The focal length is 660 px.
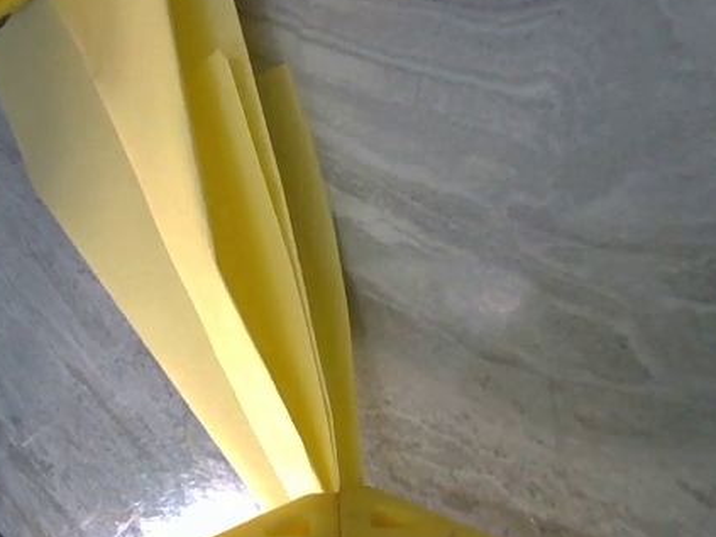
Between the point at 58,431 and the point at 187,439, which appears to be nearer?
the point at 187,439

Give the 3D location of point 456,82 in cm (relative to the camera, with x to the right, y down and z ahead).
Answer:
(1.1, -2.2, 7.8)

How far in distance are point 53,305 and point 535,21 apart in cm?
15.3

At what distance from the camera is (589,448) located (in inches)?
3.23

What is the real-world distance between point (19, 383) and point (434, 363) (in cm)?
17.9

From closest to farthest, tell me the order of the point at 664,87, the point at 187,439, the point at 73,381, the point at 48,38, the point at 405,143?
the point at 664,87 → the point at 405,143 → the point at 48,38 → the point at 187,439 → the point at 73,381

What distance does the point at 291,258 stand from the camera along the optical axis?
0.321ft

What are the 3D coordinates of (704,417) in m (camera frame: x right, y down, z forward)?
(0.037, 0.016, 0.072)

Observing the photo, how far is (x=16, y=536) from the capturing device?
11.68 inches

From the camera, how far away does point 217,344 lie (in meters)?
0.114

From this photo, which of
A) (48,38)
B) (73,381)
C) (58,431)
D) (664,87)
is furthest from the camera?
(58,431)

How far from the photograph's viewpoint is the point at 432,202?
0.281 feet

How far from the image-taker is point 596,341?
7.7 centimetres

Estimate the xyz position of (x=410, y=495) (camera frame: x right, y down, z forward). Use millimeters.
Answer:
(8, 37, 107)

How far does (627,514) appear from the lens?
82mm

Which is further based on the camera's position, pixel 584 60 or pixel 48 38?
pixel 48 38

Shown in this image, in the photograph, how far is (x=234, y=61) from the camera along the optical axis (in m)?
0.095

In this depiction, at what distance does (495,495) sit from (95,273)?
10.4cm

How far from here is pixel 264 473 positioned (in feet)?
0.409

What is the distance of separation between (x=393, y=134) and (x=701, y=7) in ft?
0.123

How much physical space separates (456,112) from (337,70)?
0.062ft

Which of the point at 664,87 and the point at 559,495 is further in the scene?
the point at 559,495

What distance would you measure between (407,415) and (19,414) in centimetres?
18.5
